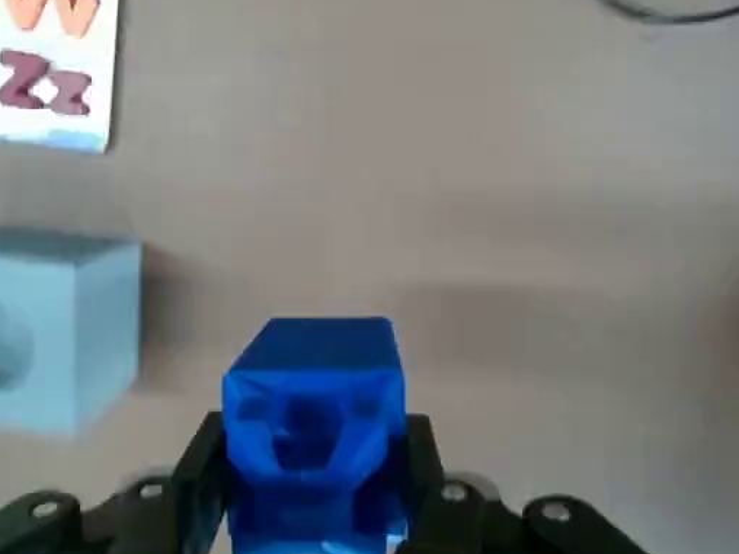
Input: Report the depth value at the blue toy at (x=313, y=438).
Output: Close to 13.6 cm.
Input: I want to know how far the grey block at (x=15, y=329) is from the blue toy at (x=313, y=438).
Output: approx 22.9 cm
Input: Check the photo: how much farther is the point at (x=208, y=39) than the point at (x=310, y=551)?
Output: My estimate is 19.5 cm.
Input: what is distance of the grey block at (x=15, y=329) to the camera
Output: Its depth is about 28.7 cm.
